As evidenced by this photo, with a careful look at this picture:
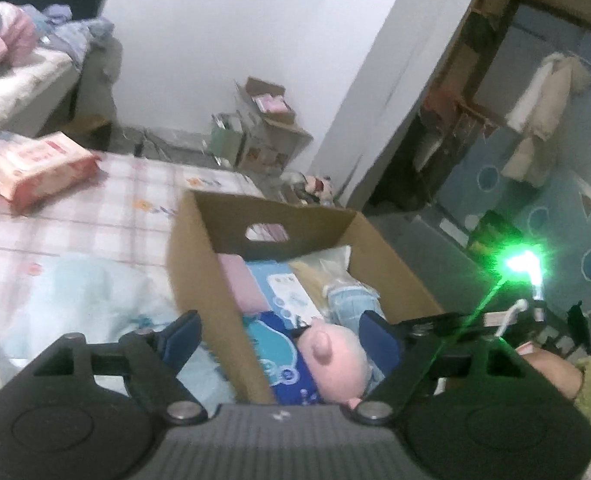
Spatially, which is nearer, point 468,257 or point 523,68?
point 468,257

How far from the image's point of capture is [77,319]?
17.9 centimetres

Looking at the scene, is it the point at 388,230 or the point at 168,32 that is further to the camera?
the point at 388,230

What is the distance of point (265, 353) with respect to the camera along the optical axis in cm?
30.9

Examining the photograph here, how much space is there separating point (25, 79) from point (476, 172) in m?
2.61

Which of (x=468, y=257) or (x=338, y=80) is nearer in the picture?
(x=468, y=257)

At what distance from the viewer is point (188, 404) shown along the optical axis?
6.1cm

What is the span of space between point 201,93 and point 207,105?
0.09 m

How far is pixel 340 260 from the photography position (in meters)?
0.49

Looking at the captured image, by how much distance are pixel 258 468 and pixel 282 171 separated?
189.9 cm

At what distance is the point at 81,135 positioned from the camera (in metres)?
1.19

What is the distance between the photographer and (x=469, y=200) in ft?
7.10

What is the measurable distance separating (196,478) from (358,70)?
66.21 inches

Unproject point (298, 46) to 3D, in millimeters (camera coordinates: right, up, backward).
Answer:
(31, 1205, -1752)

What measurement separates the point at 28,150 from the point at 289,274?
45.6 cm

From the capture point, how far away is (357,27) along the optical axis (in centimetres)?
141.5

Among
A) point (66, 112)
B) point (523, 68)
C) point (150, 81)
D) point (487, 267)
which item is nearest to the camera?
point (487, 267)

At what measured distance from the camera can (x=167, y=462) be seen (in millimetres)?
42

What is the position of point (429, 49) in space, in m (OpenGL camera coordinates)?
(0.695, 0.969, -1.335)

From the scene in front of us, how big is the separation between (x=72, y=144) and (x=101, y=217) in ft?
0.53

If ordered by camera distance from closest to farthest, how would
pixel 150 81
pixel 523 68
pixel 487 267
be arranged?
pixel 487 267 < pixel 150 81 < pixel 523 68

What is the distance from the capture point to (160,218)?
0.47 meters

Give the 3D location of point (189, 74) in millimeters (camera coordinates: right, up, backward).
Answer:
(-612, 973, -1645)
